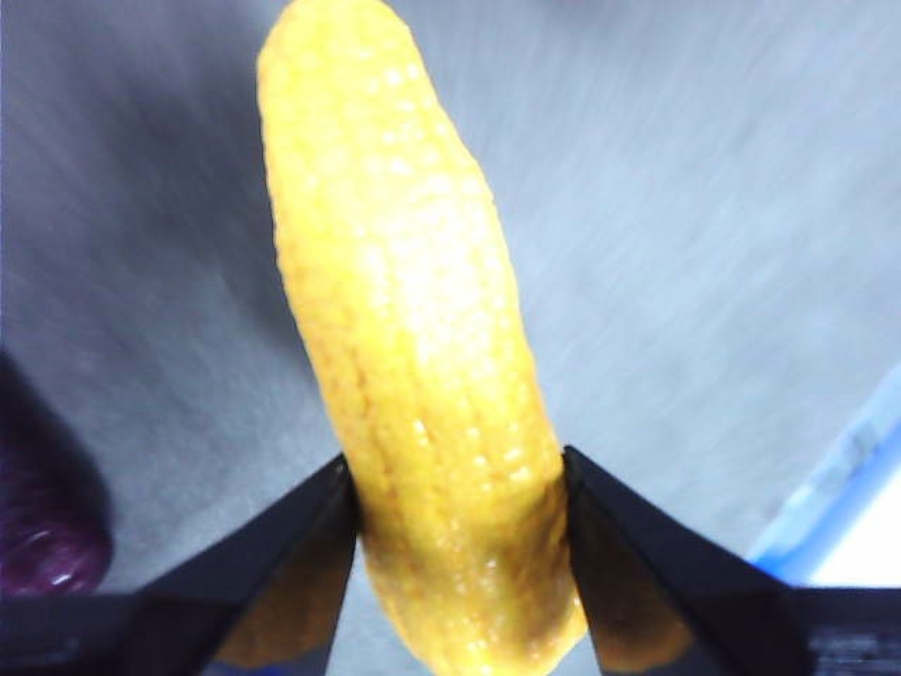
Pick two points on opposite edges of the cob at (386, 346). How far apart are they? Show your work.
Actual span ~ 3.5 cm
Opposite edges: (314, 367), (518, 310)
Span in the image = sqrt((518 - 314)**2 + (367 - 310)**2) = 212 px
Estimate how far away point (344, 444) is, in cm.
10.7
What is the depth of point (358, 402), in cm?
10.0
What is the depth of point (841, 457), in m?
0.289
